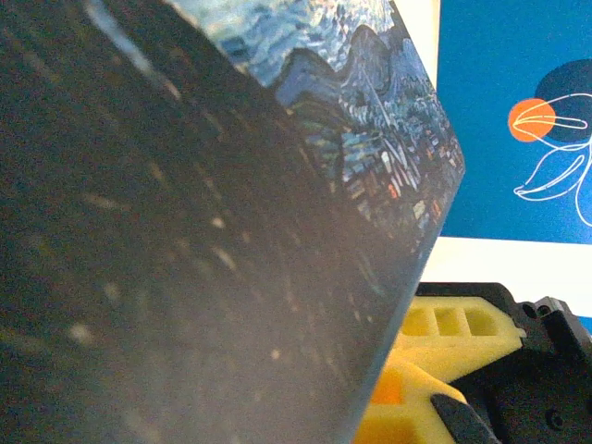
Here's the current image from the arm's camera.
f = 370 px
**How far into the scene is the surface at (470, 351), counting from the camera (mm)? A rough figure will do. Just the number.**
117

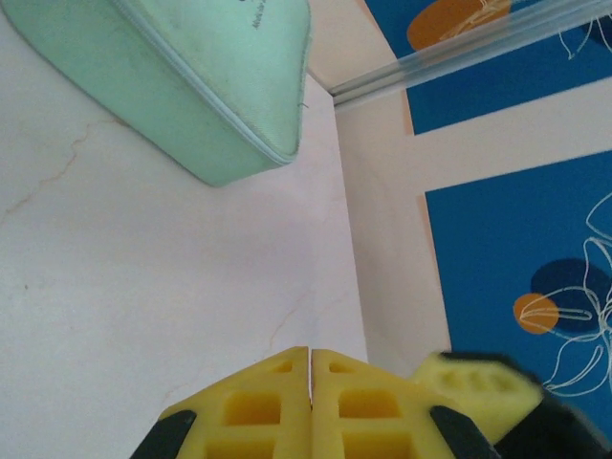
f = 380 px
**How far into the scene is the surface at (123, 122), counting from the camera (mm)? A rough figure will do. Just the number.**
291

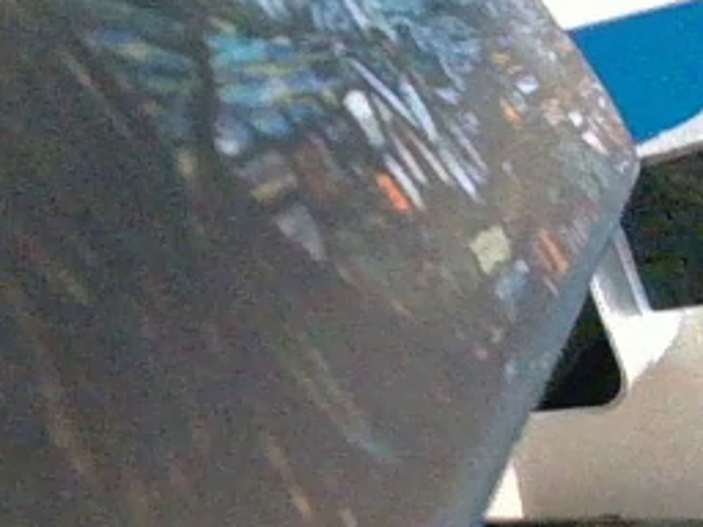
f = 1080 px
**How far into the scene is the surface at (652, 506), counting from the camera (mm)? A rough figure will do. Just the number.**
180

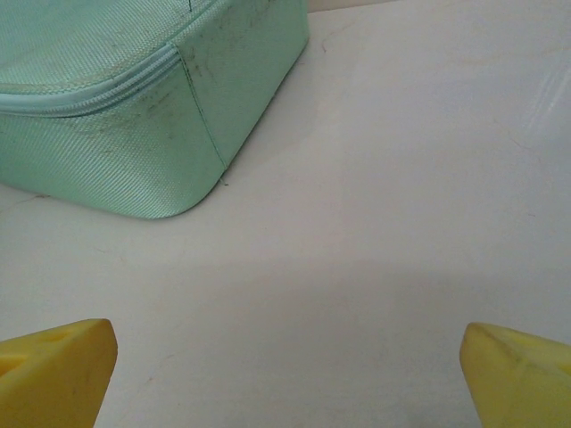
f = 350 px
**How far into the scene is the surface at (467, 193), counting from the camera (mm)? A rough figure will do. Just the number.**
191

